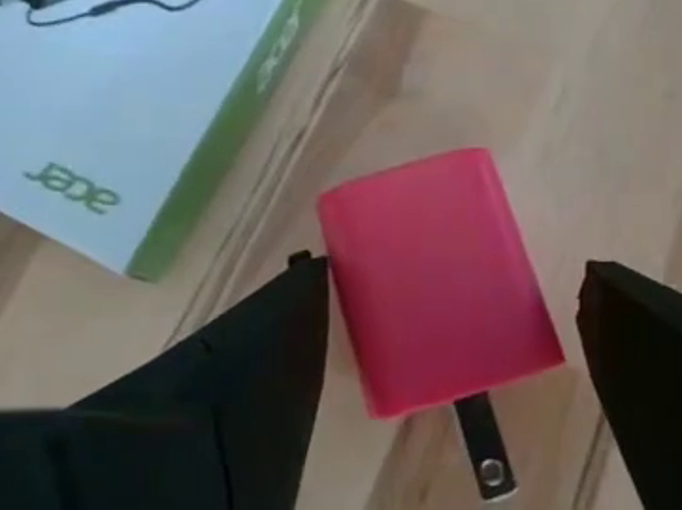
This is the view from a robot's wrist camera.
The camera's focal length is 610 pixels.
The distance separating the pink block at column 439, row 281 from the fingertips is 1 cm.
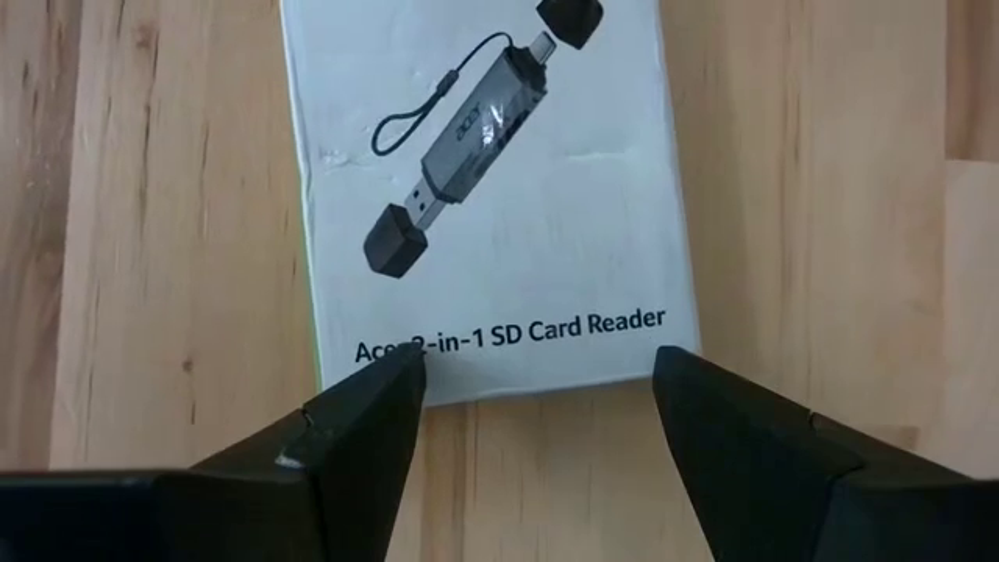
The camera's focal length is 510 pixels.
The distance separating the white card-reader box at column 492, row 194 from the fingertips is 4 cm.
